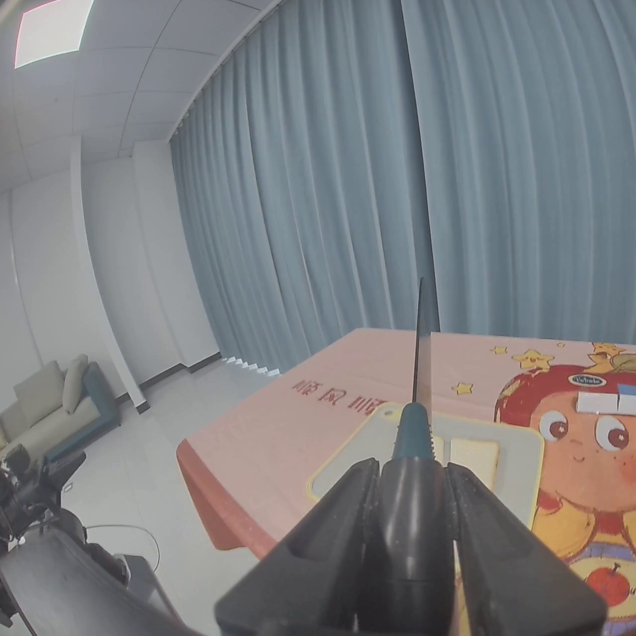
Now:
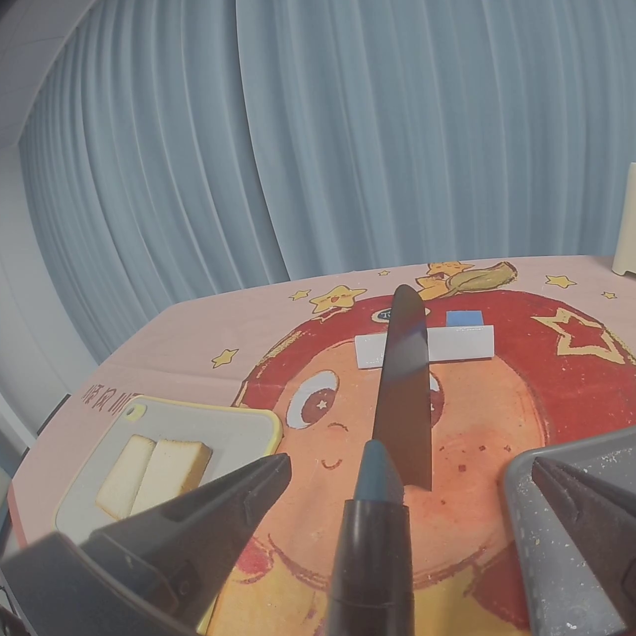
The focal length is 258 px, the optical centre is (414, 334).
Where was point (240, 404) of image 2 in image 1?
[500, 421]
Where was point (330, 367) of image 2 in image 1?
[556, 408]
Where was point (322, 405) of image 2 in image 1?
[561, 429]
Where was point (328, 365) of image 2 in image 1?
[554, 407]
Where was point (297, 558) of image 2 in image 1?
[575, 500]
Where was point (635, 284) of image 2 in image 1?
out of view
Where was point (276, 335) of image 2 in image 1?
[501, 379]
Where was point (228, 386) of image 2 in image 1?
[481, 409]
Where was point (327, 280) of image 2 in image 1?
[516, 341]
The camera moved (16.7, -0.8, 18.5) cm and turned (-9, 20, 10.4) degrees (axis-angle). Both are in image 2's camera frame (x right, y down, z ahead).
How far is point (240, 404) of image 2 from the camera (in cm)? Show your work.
In image 1: (500, 421)
Lens distortion: too large to triangulate
Depth ≈ 20.2 cm
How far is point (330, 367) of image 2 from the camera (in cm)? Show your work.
In image 1: (556, 408)
Lens distortion: too large to triangulate
Depth ≈ 23.0 cm
